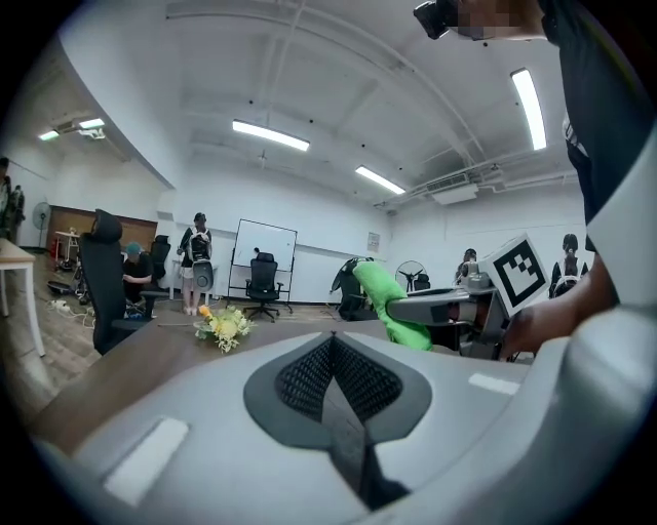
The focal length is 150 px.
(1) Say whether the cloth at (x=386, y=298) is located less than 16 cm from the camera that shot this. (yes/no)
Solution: no
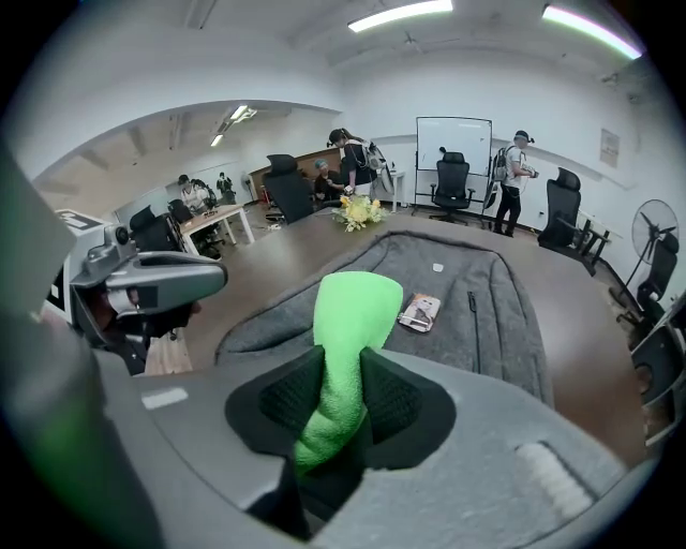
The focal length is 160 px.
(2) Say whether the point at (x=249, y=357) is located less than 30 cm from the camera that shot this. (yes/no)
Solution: yes
